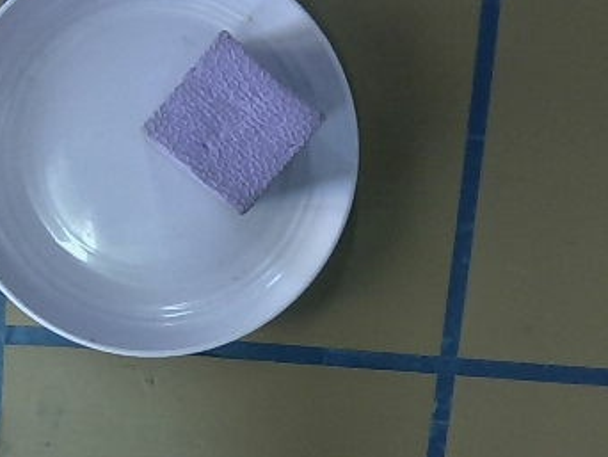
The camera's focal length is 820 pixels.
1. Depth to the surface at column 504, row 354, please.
0.451 m
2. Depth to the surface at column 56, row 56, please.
0.400 m
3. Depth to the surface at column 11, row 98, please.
0.396 m
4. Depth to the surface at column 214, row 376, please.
0.432 m
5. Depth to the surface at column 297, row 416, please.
0.439 m
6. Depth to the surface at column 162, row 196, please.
0.418 m
